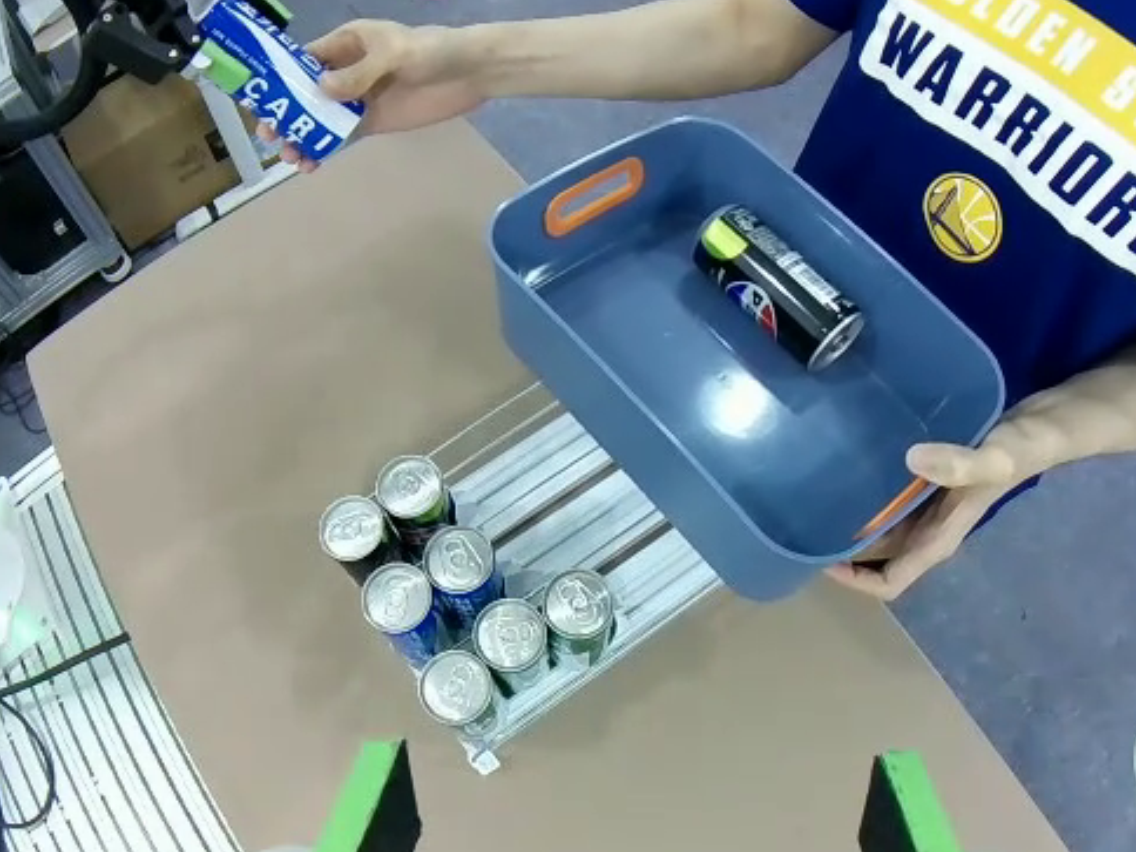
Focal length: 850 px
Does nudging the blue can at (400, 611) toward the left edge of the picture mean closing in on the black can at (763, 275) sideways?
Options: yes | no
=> no
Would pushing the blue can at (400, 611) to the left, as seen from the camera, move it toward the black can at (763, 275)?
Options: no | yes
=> no
